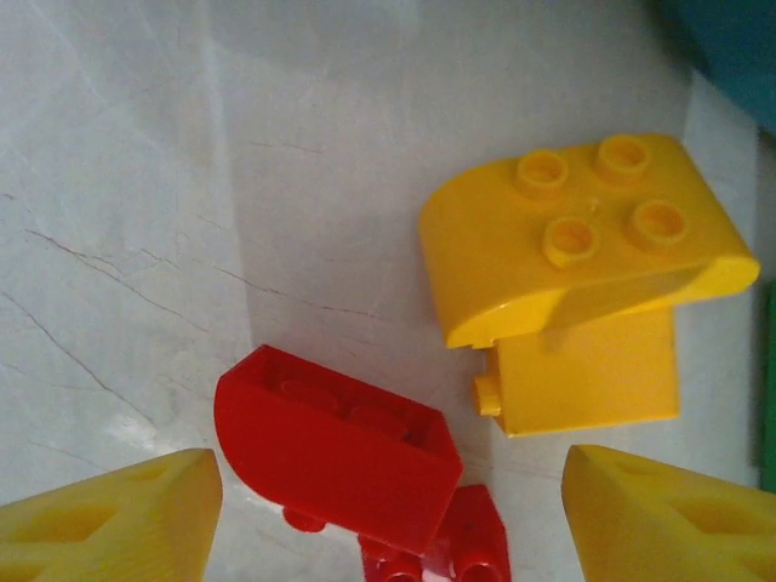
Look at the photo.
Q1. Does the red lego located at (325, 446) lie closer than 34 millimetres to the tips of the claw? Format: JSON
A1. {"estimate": true}

